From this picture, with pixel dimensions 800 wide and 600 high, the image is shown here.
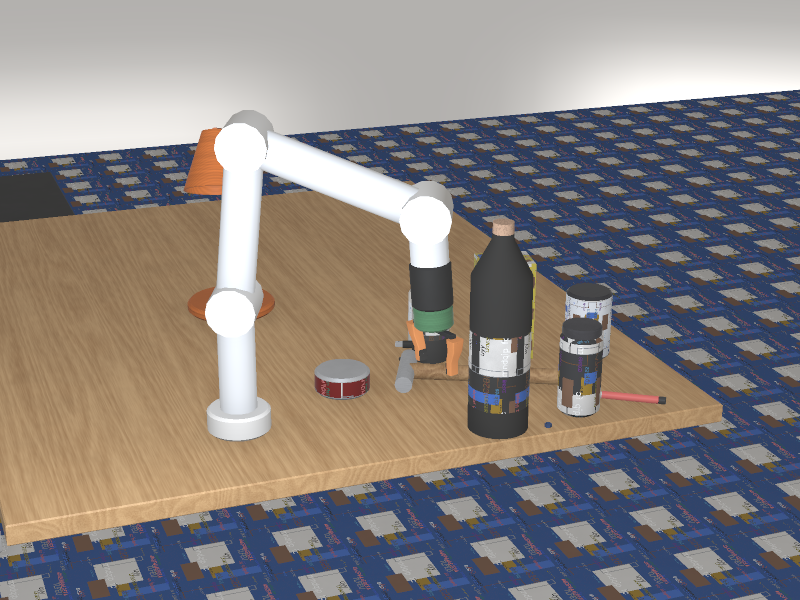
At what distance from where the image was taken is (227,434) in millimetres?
2055

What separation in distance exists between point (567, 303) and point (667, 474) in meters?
1.412

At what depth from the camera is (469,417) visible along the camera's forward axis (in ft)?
6.869

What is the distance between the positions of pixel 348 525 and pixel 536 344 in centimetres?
112.0

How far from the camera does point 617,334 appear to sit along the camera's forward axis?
244.6 centimetres

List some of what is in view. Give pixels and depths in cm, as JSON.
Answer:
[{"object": "can", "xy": [342, 379], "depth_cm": 218.2}, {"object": "marker", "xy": [633, 397], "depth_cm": 218.7}]

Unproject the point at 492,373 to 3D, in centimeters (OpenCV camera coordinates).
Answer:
(13.0, 10.3, 203.8)

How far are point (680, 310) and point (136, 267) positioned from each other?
7.799ft

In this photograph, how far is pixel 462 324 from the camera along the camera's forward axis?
97.85 inches

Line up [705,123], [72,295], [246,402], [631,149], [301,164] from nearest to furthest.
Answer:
[301,164]
[246,402]
[72,295]
[631,149]
[705,123]

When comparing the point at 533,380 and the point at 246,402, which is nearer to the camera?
the point at 246,402

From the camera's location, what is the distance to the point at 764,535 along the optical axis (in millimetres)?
3333

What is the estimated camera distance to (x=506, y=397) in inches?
80.70

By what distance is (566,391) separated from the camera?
2128mm

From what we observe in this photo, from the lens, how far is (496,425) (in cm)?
206.5

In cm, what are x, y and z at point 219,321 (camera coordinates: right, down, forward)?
(-24.9, 3.0, 200.2)

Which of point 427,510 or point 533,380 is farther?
point 427,510

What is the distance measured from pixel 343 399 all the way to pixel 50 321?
60.5cm
